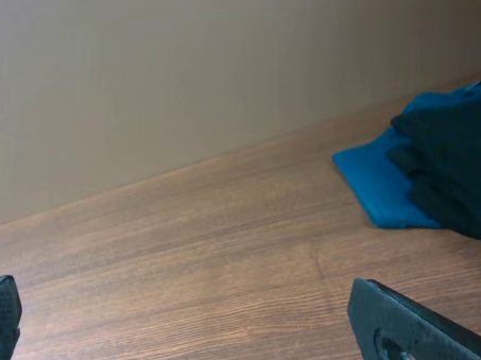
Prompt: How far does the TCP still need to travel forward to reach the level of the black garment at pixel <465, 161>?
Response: 21.5 centimeters

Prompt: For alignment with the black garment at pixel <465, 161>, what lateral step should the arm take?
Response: Right: 24.7 centimeters

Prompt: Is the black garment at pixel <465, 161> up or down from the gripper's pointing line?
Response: Down

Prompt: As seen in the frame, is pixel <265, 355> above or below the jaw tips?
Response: Below

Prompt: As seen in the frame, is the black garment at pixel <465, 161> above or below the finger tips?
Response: Above

